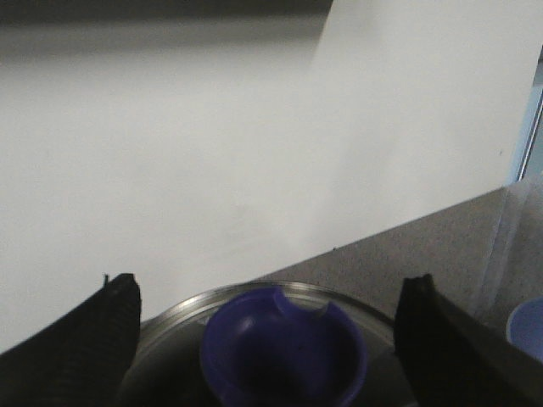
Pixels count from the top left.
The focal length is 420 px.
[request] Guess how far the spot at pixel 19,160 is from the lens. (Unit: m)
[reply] 0.314
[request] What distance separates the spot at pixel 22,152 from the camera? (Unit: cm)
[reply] 31.2
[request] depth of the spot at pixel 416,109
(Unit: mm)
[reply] 523
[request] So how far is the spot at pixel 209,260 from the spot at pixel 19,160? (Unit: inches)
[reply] 8.1
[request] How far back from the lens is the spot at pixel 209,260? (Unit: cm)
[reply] 44.7
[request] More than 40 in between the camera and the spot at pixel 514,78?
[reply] no
